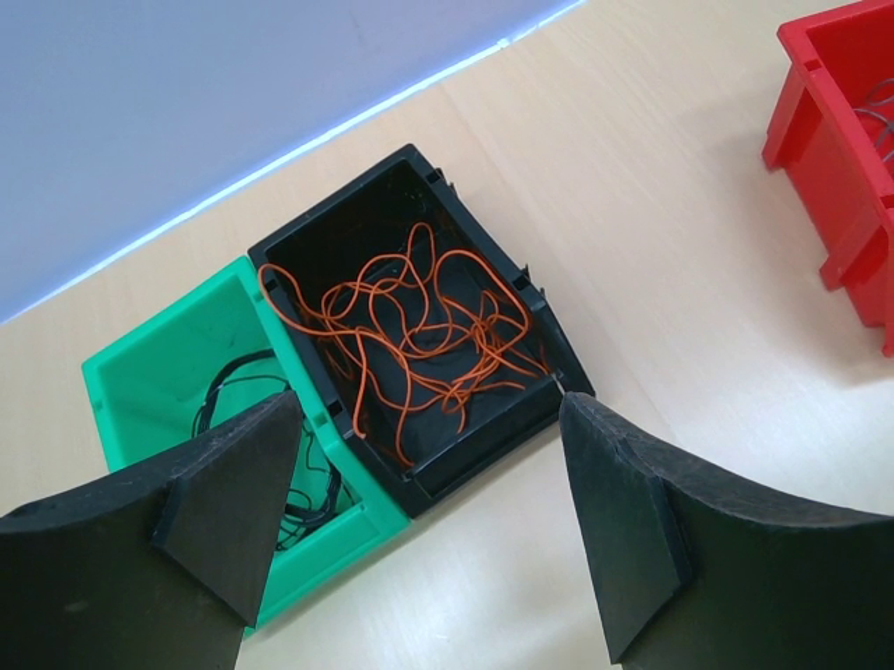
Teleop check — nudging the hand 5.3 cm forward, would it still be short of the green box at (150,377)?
Yes.

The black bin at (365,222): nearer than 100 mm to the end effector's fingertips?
No.

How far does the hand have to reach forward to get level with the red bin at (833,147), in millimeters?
About 174 mm.

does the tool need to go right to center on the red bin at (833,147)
Yes.

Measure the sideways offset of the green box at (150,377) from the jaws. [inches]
Just about 7.3 in left.

